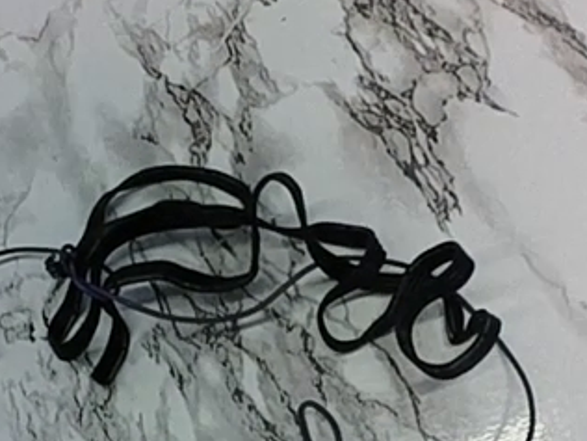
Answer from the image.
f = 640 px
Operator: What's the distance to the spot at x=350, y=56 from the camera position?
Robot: about 25.1 cm
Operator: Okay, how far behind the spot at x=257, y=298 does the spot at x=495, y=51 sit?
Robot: about 3.9 cm
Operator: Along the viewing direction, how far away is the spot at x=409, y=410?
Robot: about 19.3 cm
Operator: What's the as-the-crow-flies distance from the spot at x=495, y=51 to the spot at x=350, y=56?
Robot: about 6.0 cm
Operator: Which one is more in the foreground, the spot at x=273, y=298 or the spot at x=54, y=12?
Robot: the spot at x=273, y=298
